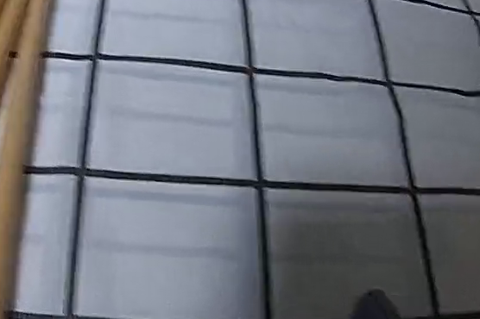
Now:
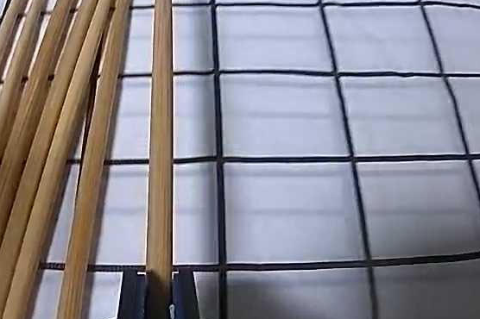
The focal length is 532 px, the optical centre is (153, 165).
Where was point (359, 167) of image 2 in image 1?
[268, 195]
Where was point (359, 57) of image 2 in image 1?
[283, 51]
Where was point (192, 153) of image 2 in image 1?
[51, 160]
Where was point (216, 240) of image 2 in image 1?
[64, 281]
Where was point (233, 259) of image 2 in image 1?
[83, 309]
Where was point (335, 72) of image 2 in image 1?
[249, 68]
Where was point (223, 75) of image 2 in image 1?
[104, 61]
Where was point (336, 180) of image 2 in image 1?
[234, 210]
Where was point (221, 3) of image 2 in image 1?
out of view
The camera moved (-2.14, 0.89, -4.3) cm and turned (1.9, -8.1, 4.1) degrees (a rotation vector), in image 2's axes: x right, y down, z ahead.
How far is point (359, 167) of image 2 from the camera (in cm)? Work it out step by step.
Same point in image 1: (268, 195)
Lens distortion: too large to triangulate
Estimated depth ≈ 17.6 cm
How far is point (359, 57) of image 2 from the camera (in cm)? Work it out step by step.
Same point in image 1: (283, 51)
Lens distortion: too large to triangulate
Estimated depth ≈ 20.1 cm
